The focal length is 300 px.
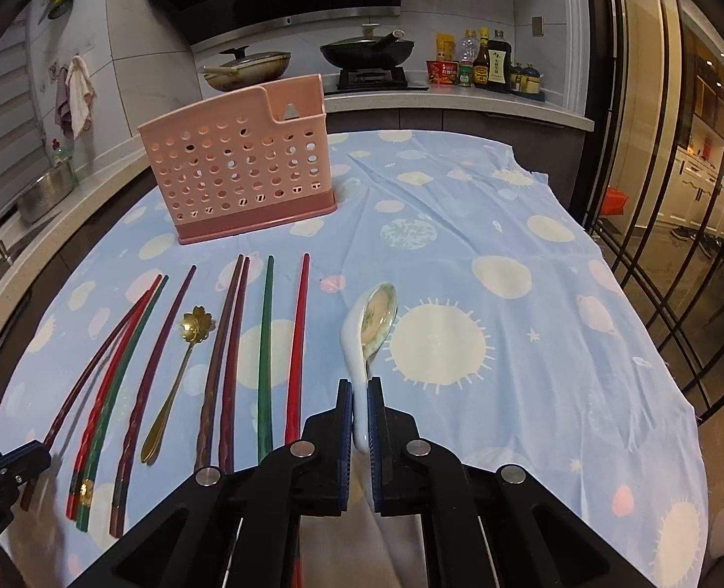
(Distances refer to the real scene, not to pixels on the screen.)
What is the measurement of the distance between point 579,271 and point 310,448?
26.2 cm

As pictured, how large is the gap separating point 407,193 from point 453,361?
0.222 metres

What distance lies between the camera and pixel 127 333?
8.04 inches

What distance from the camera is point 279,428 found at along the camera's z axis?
0.147m

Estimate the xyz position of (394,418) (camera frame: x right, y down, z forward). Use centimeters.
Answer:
(1.1, 4.0, 9.3)

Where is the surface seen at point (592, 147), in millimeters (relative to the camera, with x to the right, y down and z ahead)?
(762, -505, 711)

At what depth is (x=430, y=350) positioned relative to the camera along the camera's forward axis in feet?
0.587

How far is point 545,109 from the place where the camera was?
65.7 cm

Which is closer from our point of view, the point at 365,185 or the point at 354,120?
the point at 365,185

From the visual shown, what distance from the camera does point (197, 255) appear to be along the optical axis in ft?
0.906

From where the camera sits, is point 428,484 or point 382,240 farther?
point 382,240

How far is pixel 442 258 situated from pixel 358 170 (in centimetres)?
21.9

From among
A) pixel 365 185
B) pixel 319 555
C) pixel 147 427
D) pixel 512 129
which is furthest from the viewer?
pixel 512 129

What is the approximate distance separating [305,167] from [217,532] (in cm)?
28.8

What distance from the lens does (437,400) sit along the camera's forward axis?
0.154 m

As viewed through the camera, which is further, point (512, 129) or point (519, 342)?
point (512, 129)

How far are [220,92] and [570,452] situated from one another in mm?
1584

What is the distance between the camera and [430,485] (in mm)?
62

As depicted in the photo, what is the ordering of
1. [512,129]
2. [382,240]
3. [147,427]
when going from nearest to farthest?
[147,427] < [382,240] < [512,129]

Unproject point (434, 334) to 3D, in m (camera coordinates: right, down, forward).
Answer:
(0.046, 0.025, 0.186)

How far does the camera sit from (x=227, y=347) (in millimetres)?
190

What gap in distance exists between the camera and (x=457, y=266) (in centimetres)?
23.3

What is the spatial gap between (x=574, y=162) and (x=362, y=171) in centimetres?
85.3
